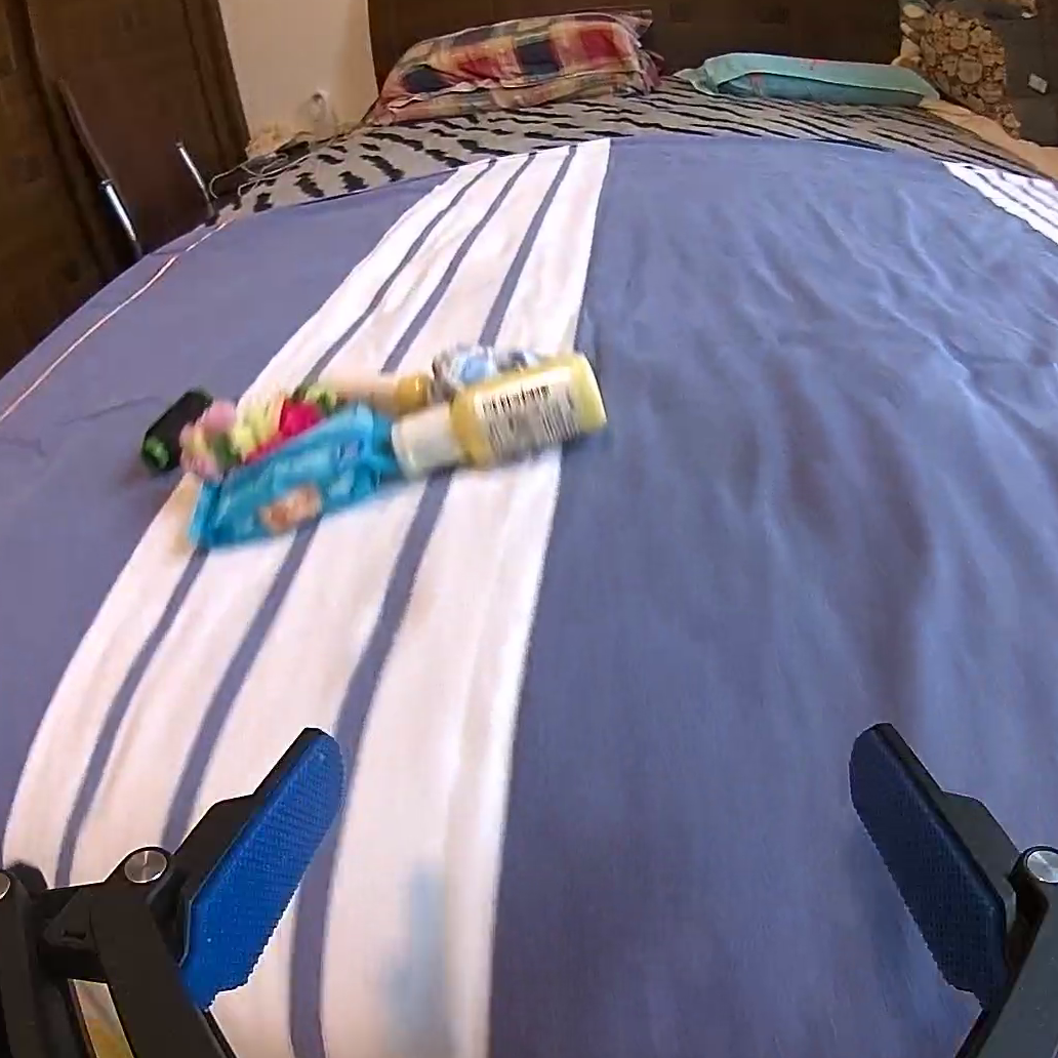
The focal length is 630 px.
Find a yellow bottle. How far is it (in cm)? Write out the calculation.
Pixel: (521, 412)
Opposite edges: (395, 453), (598, 387)
Span in pixels = sqrt((598 - 395)^2 + (453 - 387)^2) = 213 px
Physical span: about 8.1 cm
Depth = focal length * physical span / span in pixels = 630 * 8.1 / 213 = 24.0 cm
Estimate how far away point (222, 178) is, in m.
1.34
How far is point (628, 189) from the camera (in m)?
0.50
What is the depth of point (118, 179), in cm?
100.6
